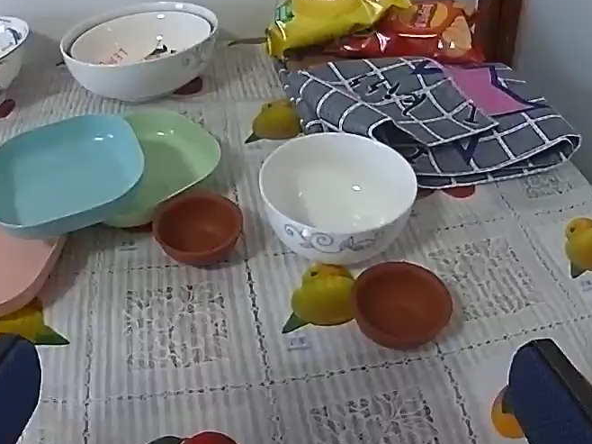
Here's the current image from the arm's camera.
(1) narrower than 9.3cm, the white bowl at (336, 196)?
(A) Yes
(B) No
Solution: B
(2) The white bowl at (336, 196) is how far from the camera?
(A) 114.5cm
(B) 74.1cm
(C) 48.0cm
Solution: C
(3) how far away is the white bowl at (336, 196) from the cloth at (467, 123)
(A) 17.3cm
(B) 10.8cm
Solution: A
